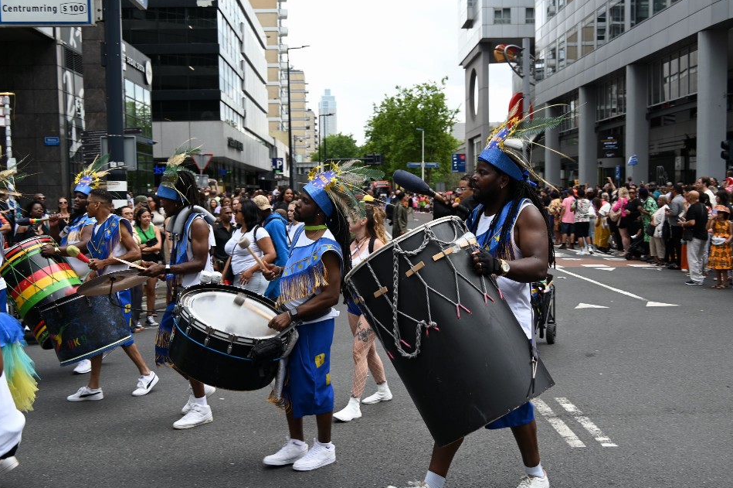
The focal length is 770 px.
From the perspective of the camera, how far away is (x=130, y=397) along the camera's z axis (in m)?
6.74

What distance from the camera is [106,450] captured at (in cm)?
530

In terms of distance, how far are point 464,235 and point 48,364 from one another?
6.20 m

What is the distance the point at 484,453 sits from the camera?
5.01 m

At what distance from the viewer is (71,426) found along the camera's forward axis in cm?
593

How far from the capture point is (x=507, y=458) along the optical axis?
4890 mm

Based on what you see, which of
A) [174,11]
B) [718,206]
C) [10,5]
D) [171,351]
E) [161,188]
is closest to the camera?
[171,351]

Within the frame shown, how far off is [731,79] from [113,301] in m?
37.3

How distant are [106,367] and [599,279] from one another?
10477 millimetres

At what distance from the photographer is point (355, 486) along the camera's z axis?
4.50m

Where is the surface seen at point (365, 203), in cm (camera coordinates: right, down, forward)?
(0, -26, 491)

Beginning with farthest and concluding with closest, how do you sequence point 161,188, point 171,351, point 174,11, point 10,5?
point 174,11, point 10,5, point 161,188, point 171,351

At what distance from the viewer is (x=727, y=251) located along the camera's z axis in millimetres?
13708

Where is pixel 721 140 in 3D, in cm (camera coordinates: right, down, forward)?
(1273, -372, 2769)

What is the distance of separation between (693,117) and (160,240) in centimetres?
3021

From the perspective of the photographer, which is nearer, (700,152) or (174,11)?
(700,152)

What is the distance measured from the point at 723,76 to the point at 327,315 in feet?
88.1

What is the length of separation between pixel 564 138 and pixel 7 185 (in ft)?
164

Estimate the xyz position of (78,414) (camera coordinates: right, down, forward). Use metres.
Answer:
(-2.35, 1.39, 6.29)

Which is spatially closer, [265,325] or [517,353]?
[517,353]

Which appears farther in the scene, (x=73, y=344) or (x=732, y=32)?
(x=732, y=32)

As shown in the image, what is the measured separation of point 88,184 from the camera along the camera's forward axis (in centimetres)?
815

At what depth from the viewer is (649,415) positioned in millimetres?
5826
